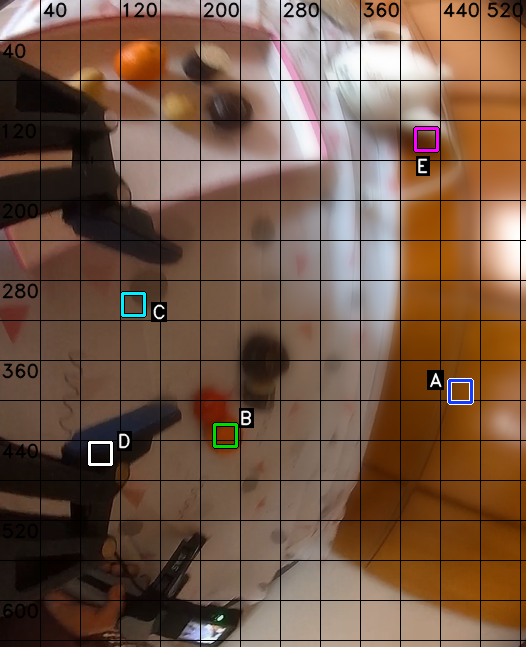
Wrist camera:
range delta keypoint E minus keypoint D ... 11 inches.
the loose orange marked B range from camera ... 9 inches.
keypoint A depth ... 14 inches.
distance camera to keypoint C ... 7 inches.
